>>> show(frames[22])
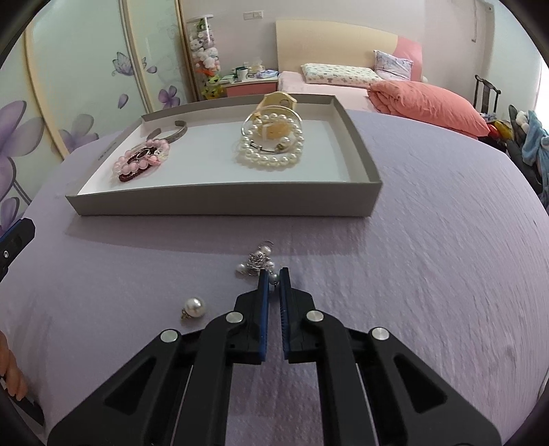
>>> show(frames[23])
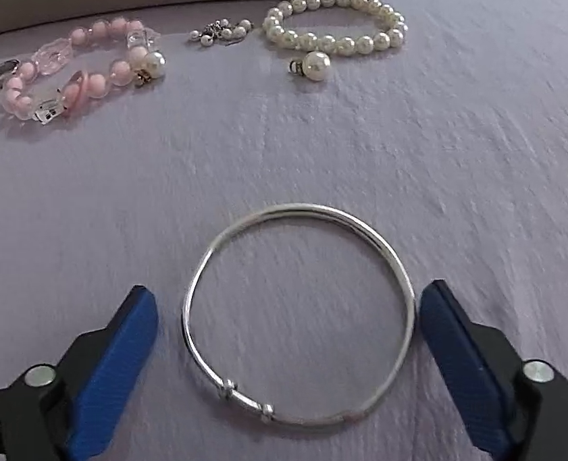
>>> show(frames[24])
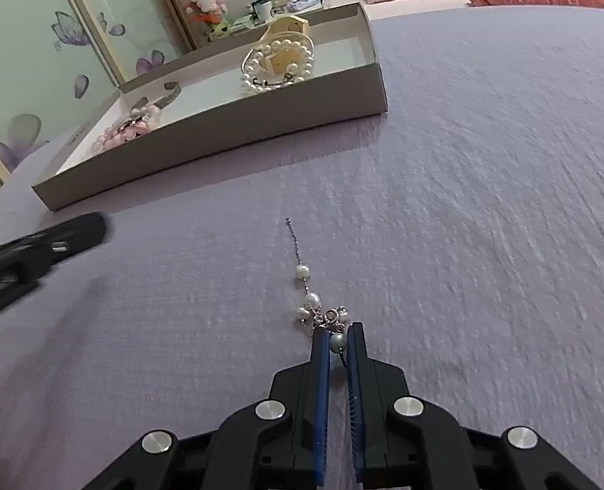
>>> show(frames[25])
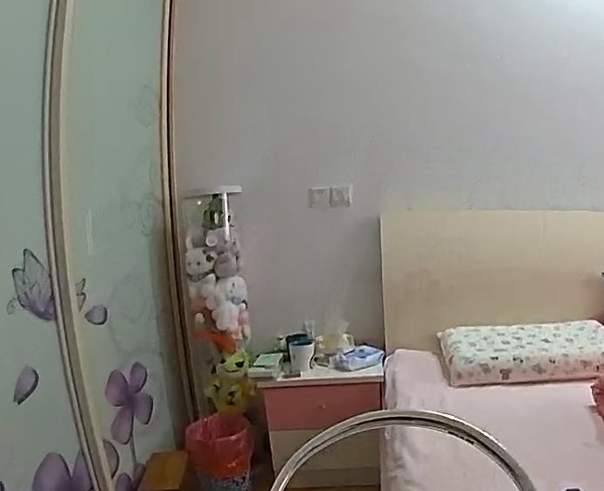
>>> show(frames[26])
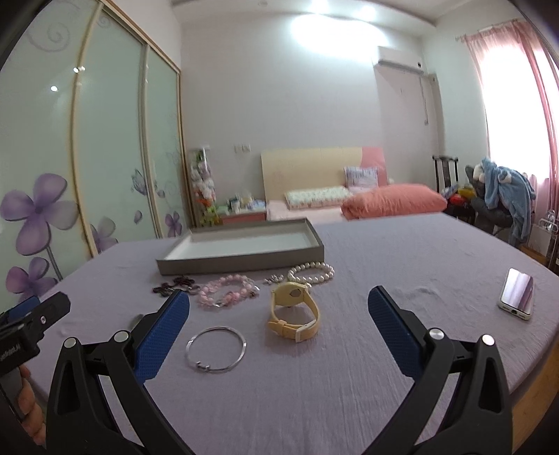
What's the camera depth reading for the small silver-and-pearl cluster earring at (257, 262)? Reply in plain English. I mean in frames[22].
The range from the camera to the small silver-and-pearl cluster earring at (257, 262) is 13.3 centimeters.
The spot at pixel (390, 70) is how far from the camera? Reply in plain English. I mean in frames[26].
The range from the camera to the spot at pixel (390, 70) is 204.6 centimeters.
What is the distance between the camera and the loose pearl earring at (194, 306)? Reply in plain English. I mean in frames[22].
From where the picture was taken, the loose pearl earring at (194, 306) is about 11.2 centimeters away.
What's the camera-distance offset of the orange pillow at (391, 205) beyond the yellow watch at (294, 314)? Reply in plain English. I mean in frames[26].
Depth-wise, the orange pillow at (391, 205) exceeds the yellow watch at (294, 314) by 97.2 centimeters.
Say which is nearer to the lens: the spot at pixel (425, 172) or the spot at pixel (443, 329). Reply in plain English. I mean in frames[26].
Of the spot at pixel (425, 172) and the spot at pixel (443, 329), the one in front from the camera's view is the spot at pixel (443, 329).
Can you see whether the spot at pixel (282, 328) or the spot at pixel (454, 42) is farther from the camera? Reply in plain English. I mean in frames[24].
Looking at the spot at pixel (282, 328) and the spot at pixel (454, 42), the one further back is the spot at pixel (454, 42).
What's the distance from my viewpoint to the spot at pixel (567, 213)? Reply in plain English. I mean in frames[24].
Along the camera's viewing axis, the spot at pixel (567, 213) is 12.9 centimeters out.
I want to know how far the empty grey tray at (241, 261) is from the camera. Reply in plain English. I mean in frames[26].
Measured from the camera, the empty grey tray at (241, 261) is 37.2 centimeters away.
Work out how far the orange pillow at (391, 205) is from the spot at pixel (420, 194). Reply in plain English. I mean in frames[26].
Taking depth into account, the orange pillow at (391, 205) and the spot at pixel (420, 194) are 26.9 centimeters apart.
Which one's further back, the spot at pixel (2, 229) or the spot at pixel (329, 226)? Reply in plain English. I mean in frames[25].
Of the pair the spot at pixel (2, 229) and the spot at pixel (329, 226), the one farther out is the spot at pixel (329, 226).
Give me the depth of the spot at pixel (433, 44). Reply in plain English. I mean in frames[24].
The spot at pixel (433, 44) is at a depth of 27.7 centimeters.
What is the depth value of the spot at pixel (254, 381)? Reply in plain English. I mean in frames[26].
The image puts the spot at pixel (254, 381) at a depth of 16.4 centimeters.
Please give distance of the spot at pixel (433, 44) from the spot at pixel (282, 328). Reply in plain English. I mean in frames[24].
Measured point to point, the spot at pixel (433, 44) and the spot at pixel (282, 328) are 27.8 centimeters apart.
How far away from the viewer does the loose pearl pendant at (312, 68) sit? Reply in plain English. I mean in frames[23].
In camera coordinates, the loose pearl pendant at (312, 68) has a depth of 17.5 centimeters.
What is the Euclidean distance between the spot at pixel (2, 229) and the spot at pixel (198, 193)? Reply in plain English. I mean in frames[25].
In the real scene, the spot at pixel (2, 229) and the spot at pixel (198, 193) are separated by 101.7 centimeters, point to point.
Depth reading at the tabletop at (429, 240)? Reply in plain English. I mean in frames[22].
From the lens, the tabletop at (429, 240) is about 13.7 centimeters away.
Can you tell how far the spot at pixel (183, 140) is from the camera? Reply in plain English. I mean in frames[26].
Measured from the camera, the spot at pixel (183, 140) is 219.0 centimeters away.
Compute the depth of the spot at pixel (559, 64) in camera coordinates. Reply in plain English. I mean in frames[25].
The camera is separated from the spot at pixel (559, 64) by 206.6 centimeters.
